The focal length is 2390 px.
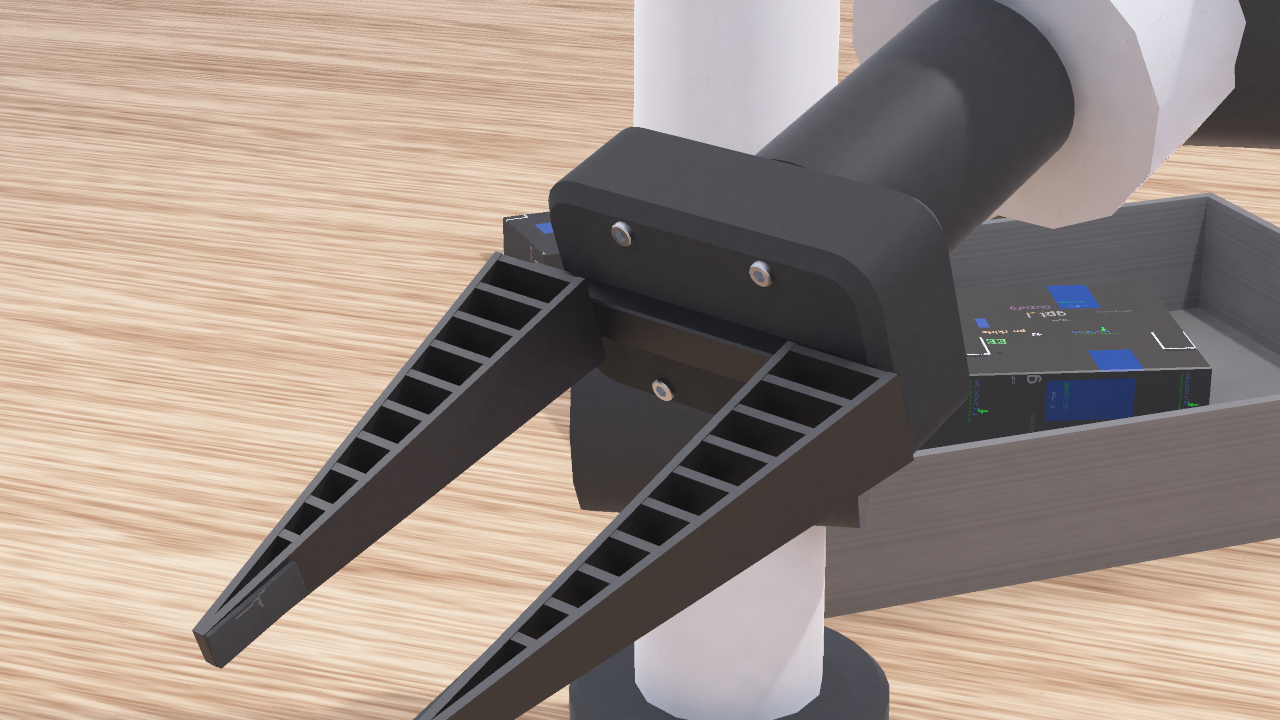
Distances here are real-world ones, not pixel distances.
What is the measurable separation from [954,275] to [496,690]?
3.470 feet

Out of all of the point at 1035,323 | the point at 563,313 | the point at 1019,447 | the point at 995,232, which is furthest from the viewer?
the point at 995,232

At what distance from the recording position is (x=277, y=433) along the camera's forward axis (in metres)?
1.319

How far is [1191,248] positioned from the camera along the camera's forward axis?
4.814 feet

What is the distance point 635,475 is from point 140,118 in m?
1.112

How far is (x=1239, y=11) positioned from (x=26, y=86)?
1.649 m

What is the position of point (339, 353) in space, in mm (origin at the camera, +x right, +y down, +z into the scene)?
(-180, -4, 1431)

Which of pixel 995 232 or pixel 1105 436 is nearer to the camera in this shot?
pixel 1105 436

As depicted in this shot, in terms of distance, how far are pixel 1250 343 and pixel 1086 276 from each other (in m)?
0.104

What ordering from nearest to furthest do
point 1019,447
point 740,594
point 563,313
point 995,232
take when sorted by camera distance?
point 563,313, point 740,594, point 1019,447, point 995,232

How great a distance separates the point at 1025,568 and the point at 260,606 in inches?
30.14

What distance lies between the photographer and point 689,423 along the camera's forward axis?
895 mm

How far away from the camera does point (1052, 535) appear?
1.138m

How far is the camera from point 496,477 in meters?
1.261

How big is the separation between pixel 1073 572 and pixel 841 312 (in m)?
0.750

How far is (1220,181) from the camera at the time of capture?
173.8 centimetres

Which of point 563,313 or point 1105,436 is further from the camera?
point 1105,436

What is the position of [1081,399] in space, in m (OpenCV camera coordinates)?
(0.227, 0.020, 1.232)

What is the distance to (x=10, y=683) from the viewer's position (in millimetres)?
1059

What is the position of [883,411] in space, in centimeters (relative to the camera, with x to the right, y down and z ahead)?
(4.3, 0.9, 41.9)

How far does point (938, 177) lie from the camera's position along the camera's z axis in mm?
468

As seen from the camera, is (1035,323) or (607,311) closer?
(607,311)

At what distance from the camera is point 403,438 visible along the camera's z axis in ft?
1.479
